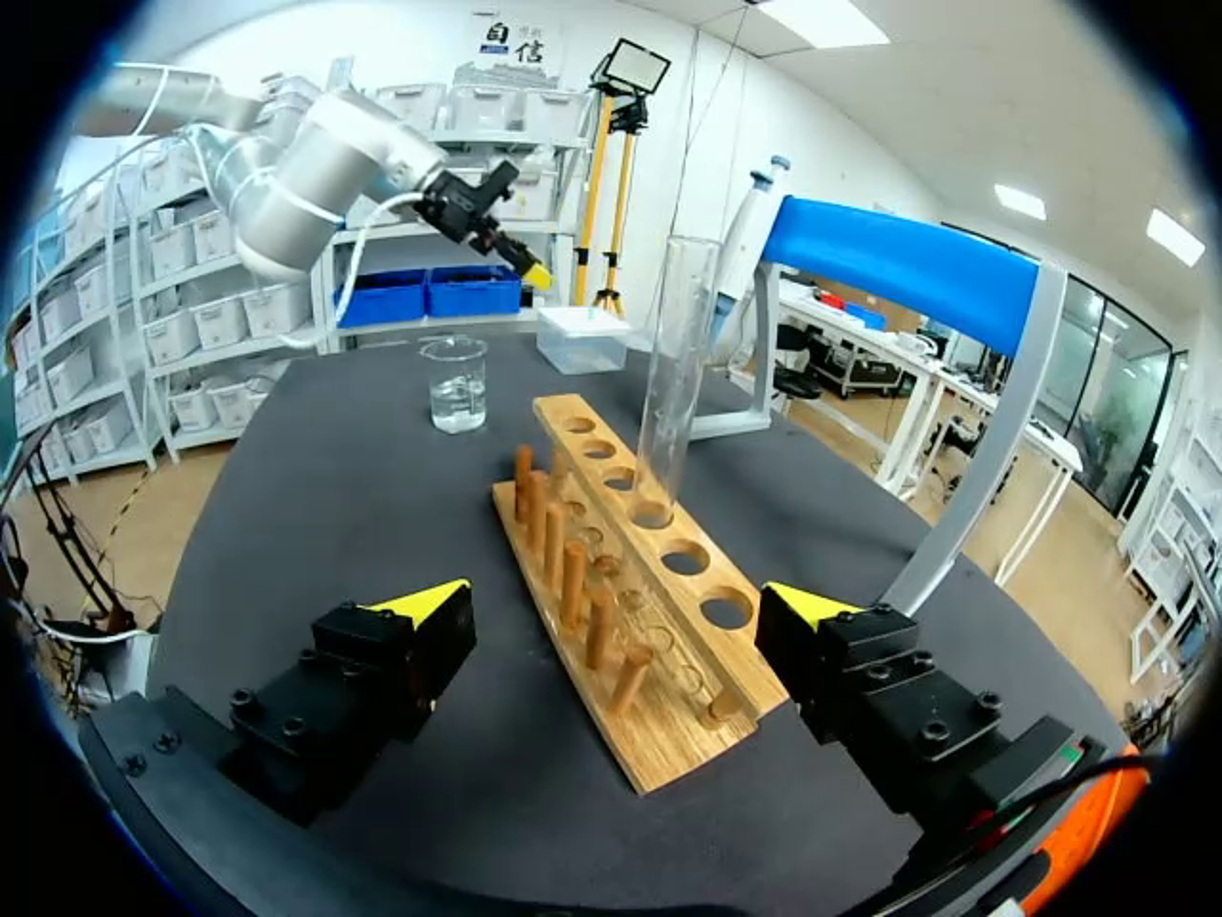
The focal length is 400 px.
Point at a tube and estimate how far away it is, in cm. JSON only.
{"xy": [684, 310], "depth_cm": 14.1}
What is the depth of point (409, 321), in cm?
150.8
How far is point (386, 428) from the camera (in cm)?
37.9
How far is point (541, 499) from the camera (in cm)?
22.8
